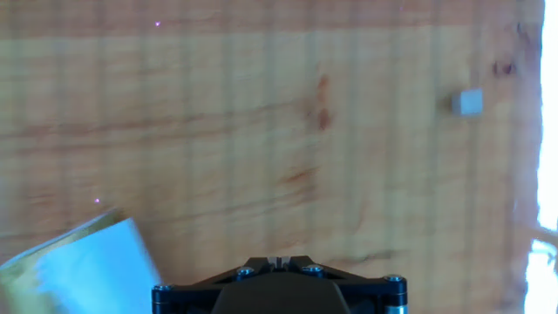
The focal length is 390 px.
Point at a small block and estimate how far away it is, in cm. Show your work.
Location: (467, 99)
Endpoints: (467, 91), (467, 115)
Span in the image = 115 − 91 = 24 px
Physical span ≈ 2.3 cm
Distance = focal length × physical span / span in the image = 390 × 2.3 / 24 = 37.4 cm
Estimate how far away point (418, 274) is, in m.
0.401
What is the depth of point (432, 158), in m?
0.391
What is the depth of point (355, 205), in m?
0.395
